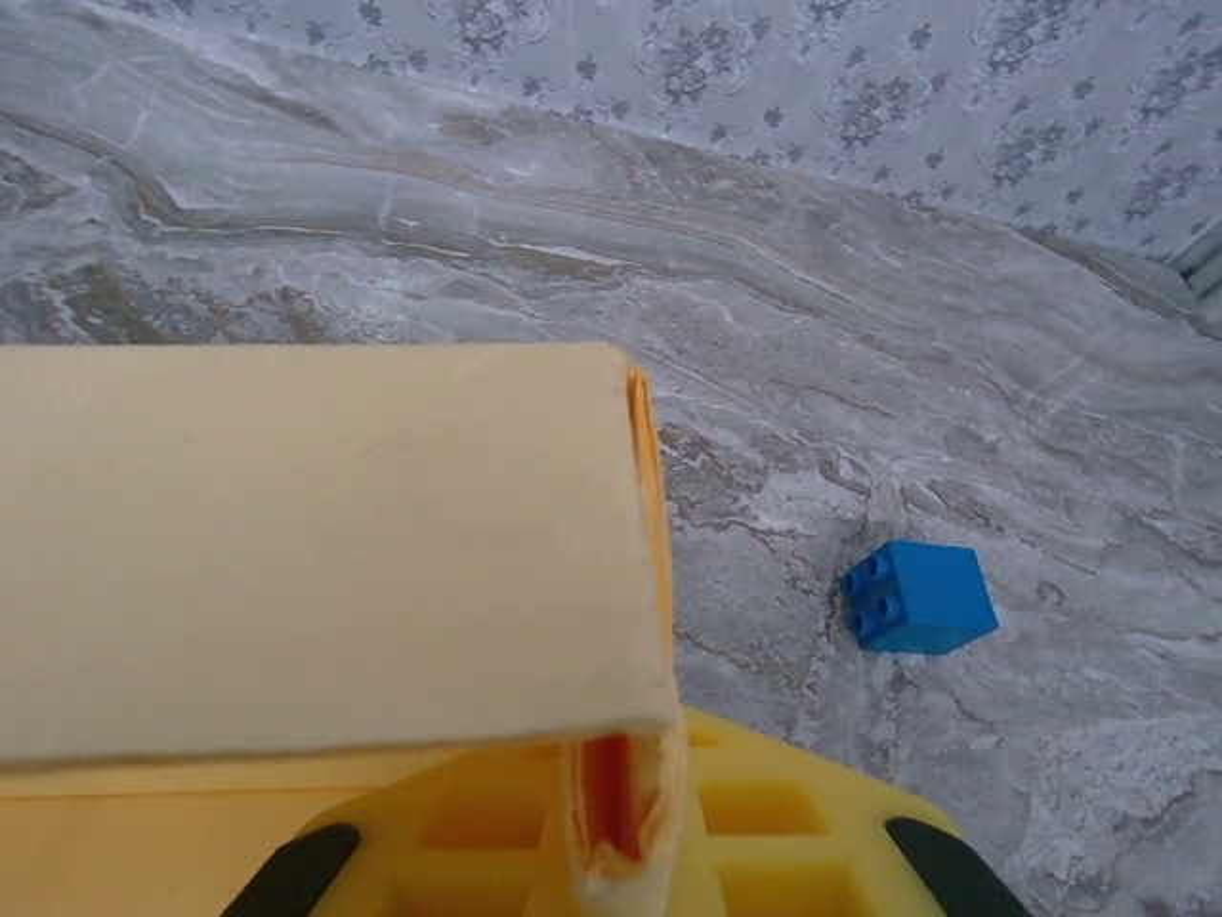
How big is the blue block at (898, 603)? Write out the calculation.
True size ≈ 5.1 cm
Edges: (849, 619), (982, 576)
Size in pixels = √((982 − 849)² + (619 − 576)²) = 140 px
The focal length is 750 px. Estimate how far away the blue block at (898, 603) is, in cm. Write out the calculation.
Distance = focal length × true size / size in pixels = 750 × 5.1 / 140 = 27.3 cm
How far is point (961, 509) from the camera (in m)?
0.337
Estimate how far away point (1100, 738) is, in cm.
29.2
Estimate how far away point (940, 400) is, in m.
0.373
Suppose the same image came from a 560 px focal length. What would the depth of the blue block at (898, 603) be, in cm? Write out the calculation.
Distance = focal length × true size / size in pixels = 560 × 5.1 / 140 = 20.4 cm
